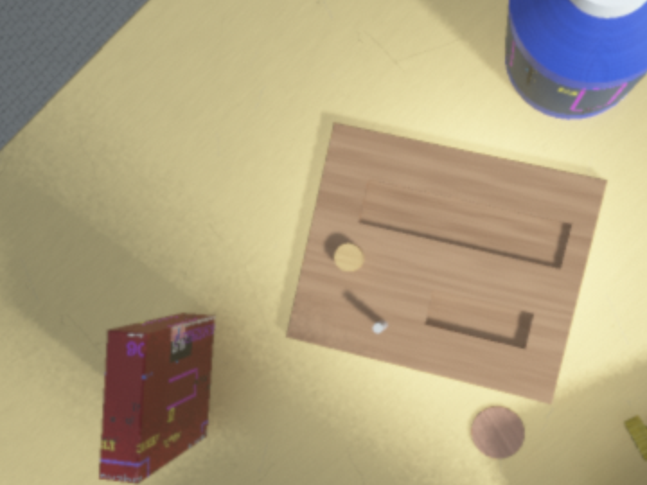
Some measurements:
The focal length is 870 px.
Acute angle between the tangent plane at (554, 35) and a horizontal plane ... 56°
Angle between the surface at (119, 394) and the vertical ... 90°
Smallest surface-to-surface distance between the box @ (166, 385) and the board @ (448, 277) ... 4 centimeters
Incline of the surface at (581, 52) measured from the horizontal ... 56°
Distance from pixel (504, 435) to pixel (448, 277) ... 8 centimeters
